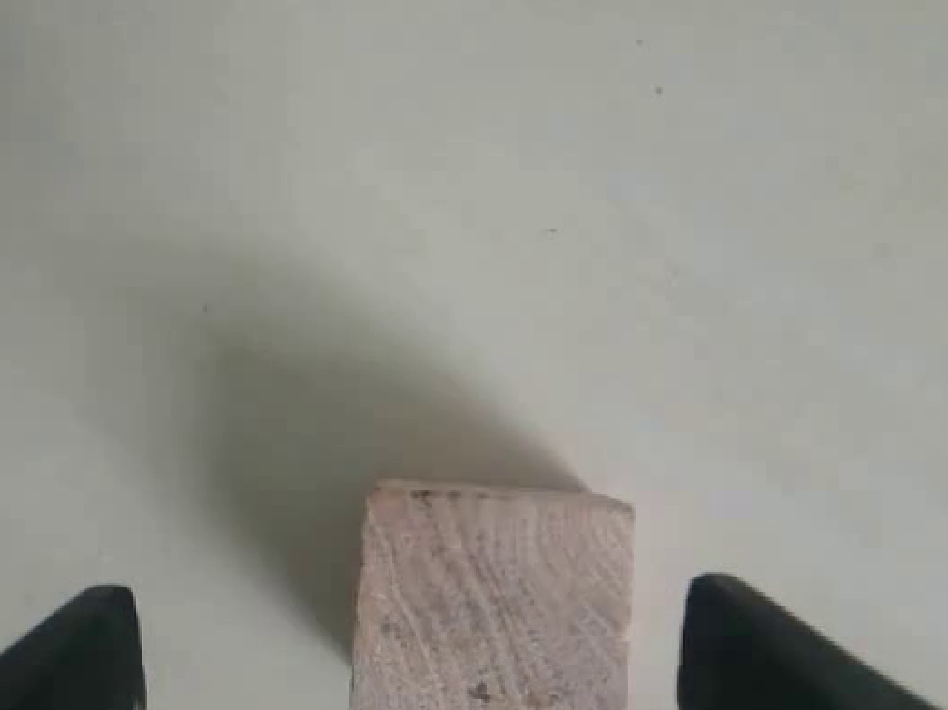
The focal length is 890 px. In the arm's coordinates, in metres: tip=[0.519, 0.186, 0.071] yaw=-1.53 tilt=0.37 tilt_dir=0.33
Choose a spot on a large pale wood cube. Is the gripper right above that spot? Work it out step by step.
Large pale wood cube: pixel (494, 591)
Spot straight below the gripper: (429, 583)
Gap right in the picture ≈ 0.012 m
Gap up in the picture ≈ 0.000 m
Picture right, in the arm's axes = (cos(yaw), sin(yaw)) = (cos(-1.53), sin(-1.53)) = (0.041, -0.999)
Picture up, in the arm's axes = (-sin(yaw), cos(yaw)) = (0.999, 0.041)
Move = gap right * picture right + gap up * picture up = 0.012 * (0.041, -0.999) + 0.000 * (0.999, 0.041) = (0.000, -0.012) m
New position = tip + move = (0.519, 0.186) + (0.000, -0.012) = (0.519, 0.174) m
Length of the move = sqrt(0.000^2 + (-0.012)^2) = 0.012 m
Lined up (within 0.02 m)? 0.012 < 0.02, so yes
